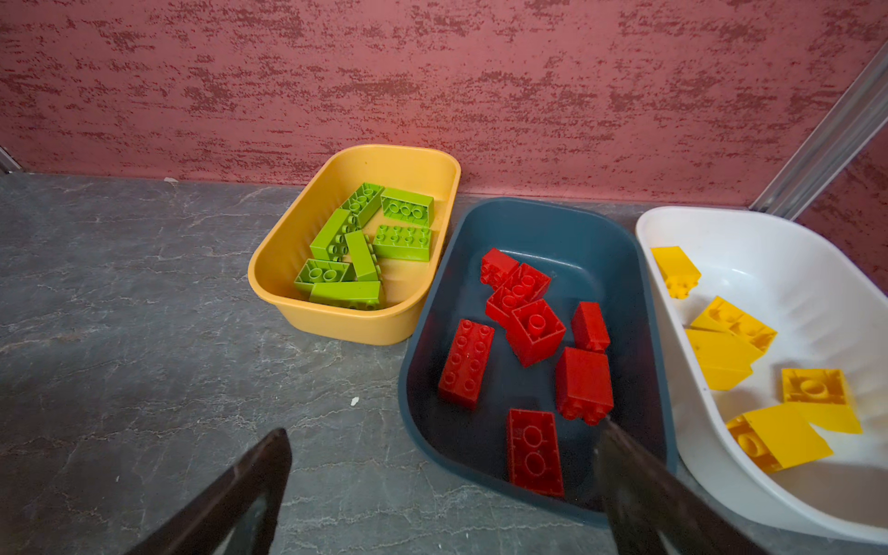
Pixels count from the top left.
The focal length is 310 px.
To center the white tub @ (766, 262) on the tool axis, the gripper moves 0.33 m to the right and 0.05 m down.
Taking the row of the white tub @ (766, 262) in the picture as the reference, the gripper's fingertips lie below it.
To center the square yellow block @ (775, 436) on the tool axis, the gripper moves 0.22 m to the right and 0.09 m down.
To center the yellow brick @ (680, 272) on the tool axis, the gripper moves 0.23 m to the right and 0.05 m down.
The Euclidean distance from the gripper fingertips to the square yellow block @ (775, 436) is 0.25 m.
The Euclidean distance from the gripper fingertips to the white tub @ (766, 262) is 0.40 m.
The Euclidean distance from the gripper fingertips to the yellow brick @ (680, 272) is 0.31 m.
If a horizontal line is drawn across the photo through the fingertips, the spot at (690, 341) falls above it.
